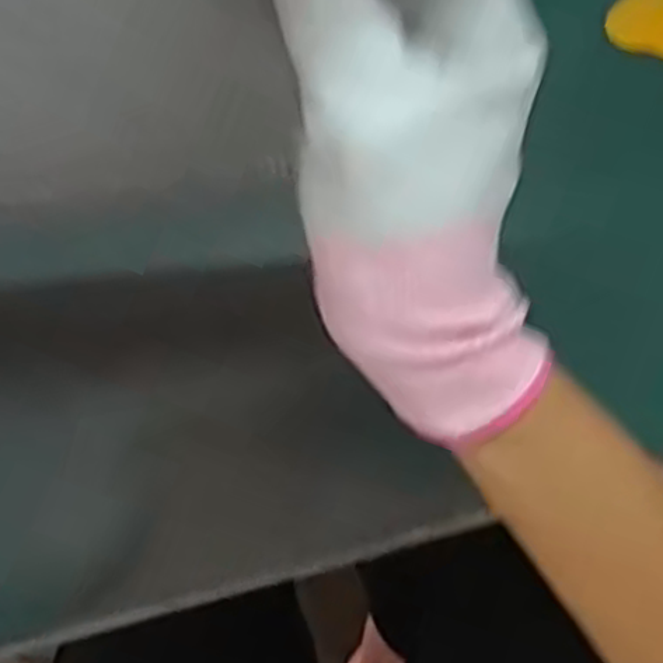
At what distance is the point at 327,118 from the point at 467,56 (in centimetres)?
3.7

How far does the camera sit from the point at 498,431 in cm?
28.0

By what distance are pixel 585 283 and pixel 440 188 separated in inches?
12.56

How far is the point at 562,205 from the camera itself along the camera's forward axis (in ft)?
1.76

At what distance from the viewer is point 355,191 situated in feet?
0.79

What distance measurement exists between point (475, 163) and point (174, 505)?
0.25m

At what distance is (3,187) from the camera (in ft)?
1.20

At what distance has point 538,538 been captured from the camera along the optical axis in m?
0.29

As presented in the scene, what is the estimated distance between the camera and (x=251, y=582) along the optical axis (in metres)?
0.43

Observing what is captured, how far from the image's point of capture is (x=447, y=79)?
0.23 metres

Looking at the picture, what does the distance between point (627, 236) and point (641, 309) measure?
4.1 centimetres

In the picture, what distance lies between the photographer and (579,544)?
29.0 cm

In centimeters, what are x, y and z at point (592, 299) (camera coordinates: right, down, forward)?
(14.7, -1.8, 53.7)

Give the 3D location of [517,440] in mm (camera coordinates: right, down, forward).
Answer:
(54, 32, 281)

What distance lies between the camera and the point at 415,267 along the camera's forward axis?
0.25 meters

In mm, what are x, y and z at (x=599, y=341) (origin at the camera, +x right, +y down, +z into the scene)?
(151, 5, 537)

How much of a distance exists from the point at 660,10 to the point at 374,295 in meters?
0.32
